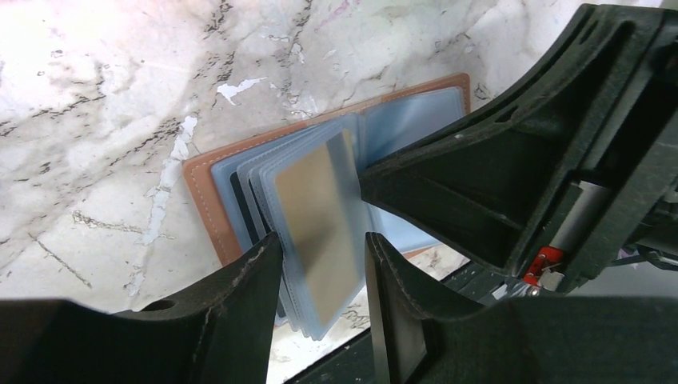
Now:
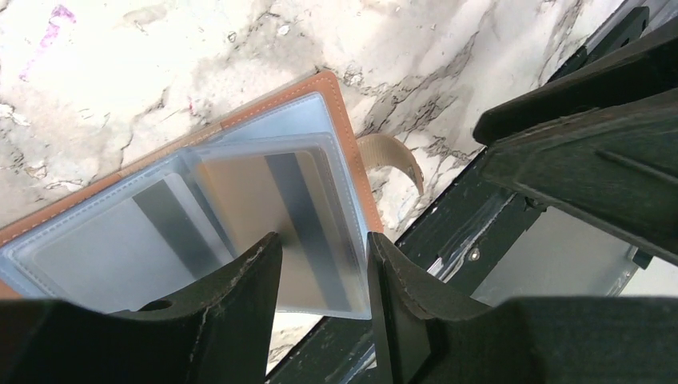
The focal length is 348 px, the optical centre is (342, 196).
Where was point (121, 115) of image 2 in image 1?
[354, 75]
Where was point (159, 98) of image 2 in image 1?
[380, 71]
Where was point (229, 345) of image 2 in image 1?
on the gripper
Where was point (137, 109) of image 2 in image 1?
[365, 74]
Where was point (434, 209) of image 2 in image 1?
hidden
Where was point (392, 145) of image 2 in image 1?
hidden
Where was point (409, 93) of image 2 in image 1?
hidden
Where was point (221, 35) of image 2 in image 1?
[432, 40]
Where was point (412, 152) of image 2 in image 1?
hidden
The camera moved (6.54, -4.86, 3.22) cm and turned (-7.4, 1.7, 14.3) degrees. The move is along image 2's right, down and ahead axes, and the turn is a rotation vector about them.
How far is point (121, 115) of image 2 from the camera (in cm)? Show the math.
In image 1: (354, 75)
Lens distortion: small
Without the rotation = (354, 75) rotated by (7.4, -1.7, -14.3) degrees = (306, 24)
Shift in x = 306 - 121 = 185 px
Pixels from centre = 306 - 342 = -36 px
Depth = (focal length * move right - pixels from centre * move ahead) / shift = (348 * 6.54 - (-36) * 3.22) / 185 = (2275.92 - (-115.92)) / 185 = 2391.84 / 185 = 12.9 cm
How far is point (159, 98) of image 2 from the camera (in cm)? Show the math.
In image 1: (380, 71)
Lens distortion: small
Without the rotation = (380, 71) rotated by (7.4, -1.7, -14.3) degrees = (332, 13)
Shift in x = 332 - 159 = 173 px
Pixels from centre = 332 - 342 = -10 px
Depth = (focal length * move right - pixels from centre * move ahead) / shift = (348 * 6.54 - (-10) * 3.22) / 173 = (2275.92 - (-32.2)) / 173 = 2308.12 / 173 = 13.3 cm
